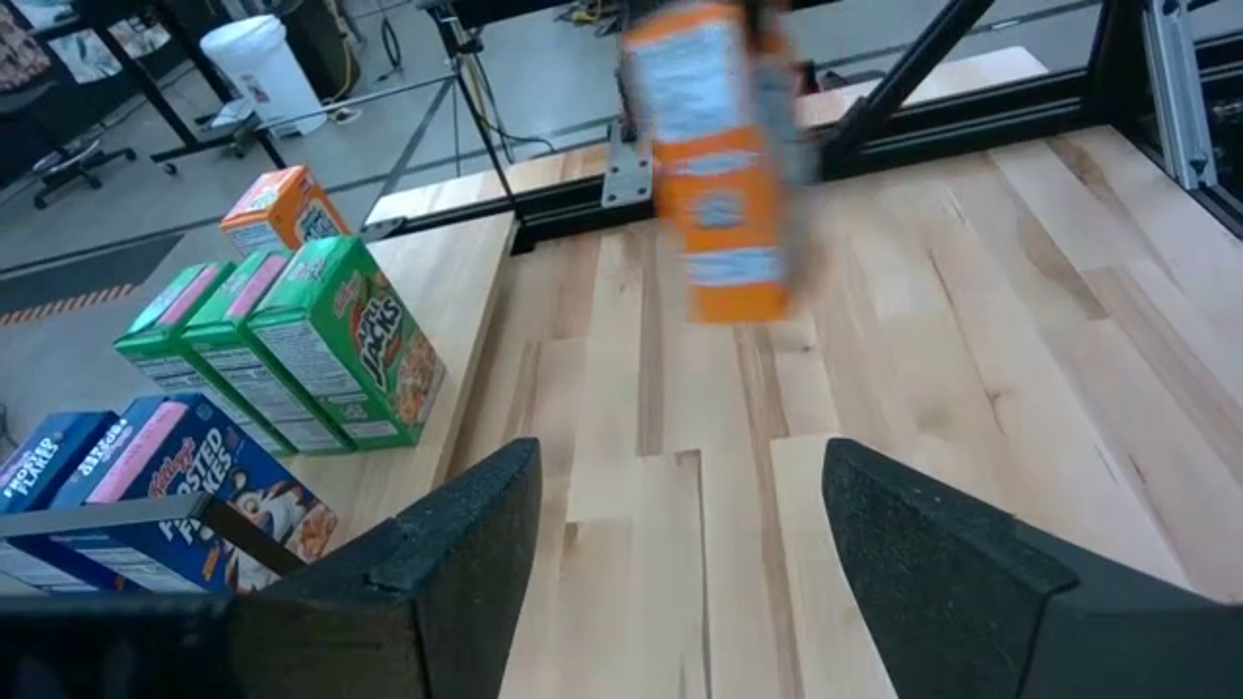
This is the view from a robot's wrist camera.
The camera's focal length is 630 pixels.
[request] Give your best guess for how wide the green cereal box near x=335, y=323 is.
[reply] 7.9cm
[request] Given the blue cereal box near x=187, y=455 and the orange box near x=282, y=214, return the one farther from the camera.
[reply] the orange box
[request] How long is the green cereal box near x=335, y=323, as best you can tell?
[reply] 12.7cm
